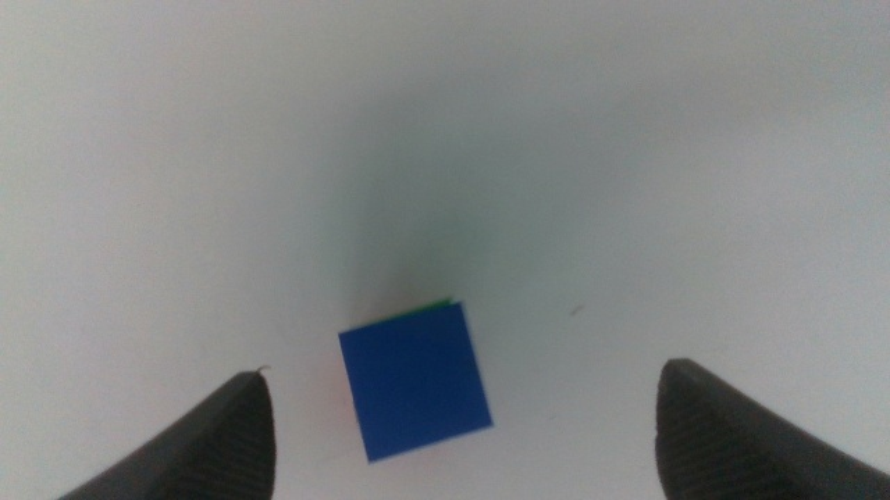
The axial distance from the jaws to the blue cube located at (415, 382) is 10.9 cm.
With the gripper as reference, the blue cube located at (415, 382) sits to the left.
